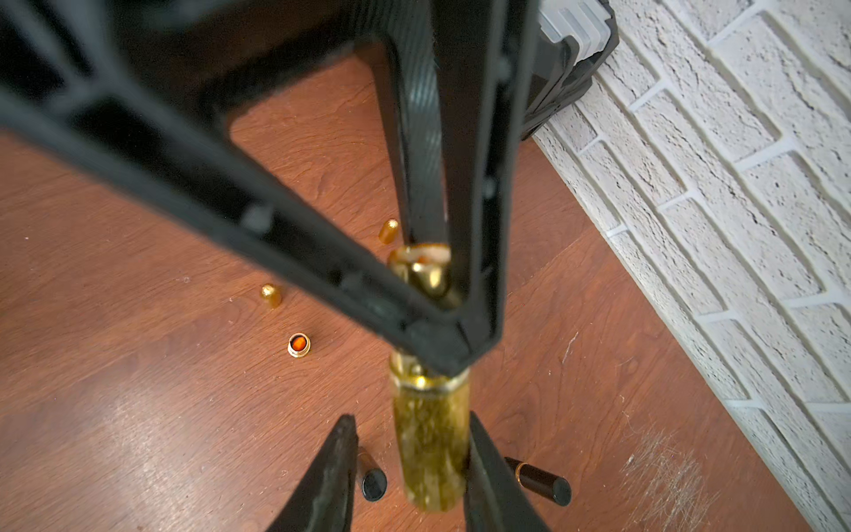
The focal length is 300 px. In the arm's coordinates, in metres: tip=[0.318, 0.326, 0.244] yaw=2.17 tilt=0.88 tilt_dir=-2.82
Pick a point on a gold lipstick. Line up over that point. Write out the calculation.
Gold lipstick: pixel (431, 451)
Where the gripper would land: (412, 432)
Gap right in the image: about -0.003 m
Gap up in the image: about -0.001 m
Image right, in the arm's axes = (cos(yaw), sin(yaw)) = (cos(2.17), sin(2.17)) = (-0.564, 0.826)
Image up, in the arm's axes = (-sin(yaw), cos(yaw)) = (-0.826, -0.564)
Move = gap right * image right + gap up * image up = -0.003 * (-0.564, 0.826) + (-0.001) * (-0.826, -0.564) = (0.003, -0.002) m
Target = tip + move = (0.318, 0.326) + (0.003, -0.002) = (0.321, 0.324) m
Distance to move = sqrt(0.003^2 + (-0.002)^2) = 0.004 m
Lined up to begin with (within 0.02 m)? 0.004 < 0.02, so yes
